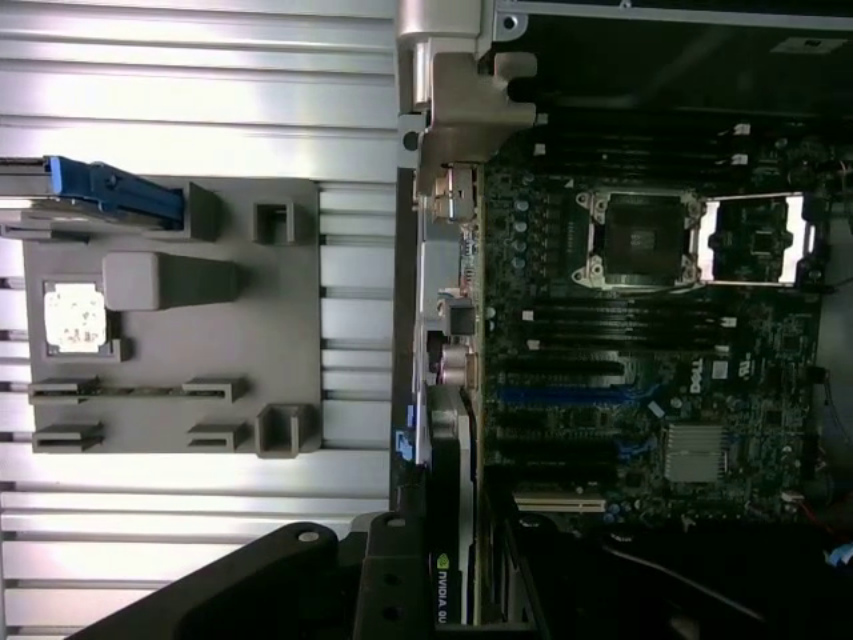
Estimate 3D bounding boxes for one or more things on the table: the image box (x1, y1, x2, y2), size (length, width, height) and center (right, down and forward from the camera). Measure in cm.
1. gray plastic holder: [255, 404, 321, 459], [3.8, 3.7, 4.2], [-10.1, 8.3, 38.5] cm

